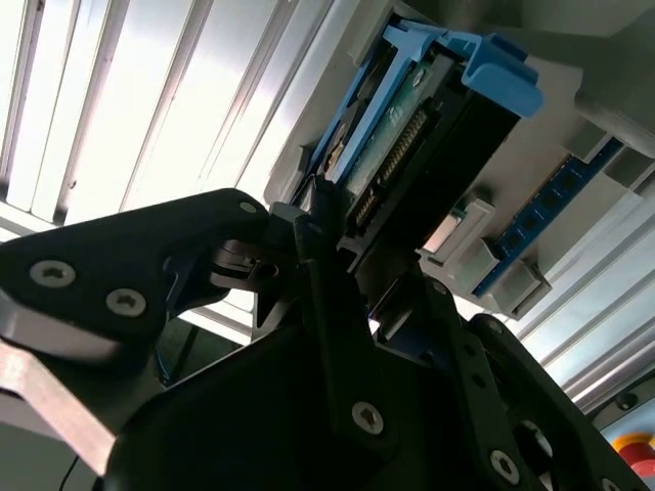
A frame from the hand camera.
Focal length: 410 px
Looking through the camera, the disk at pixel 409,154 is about 99 millimeters away.
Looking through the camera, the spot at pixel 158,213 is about 91 millimeters away.
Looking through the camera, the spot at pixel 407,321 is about 117 millimeters away.
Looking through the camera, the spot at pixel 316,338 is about 78 millimeters away.
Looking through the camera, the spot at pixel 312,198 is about 138 millimeters away.
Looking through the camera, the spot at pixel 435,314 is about 108 millimeters away.
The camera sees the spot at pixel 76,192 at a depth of 282 millimeters.
